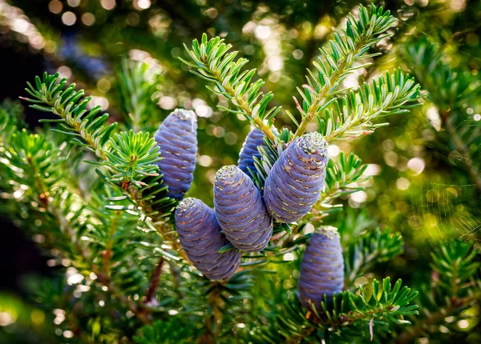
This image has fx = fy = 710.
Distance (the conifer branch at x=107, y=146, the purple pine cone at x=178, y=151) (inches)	1.7
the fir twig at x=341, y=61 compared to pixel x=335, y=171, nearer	fir twig at x=341, y=61
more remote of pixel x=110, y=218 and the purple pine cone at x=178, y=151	pixel x=110, y=218
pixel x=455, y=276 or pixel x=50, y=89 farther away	pixel x=455, y=276
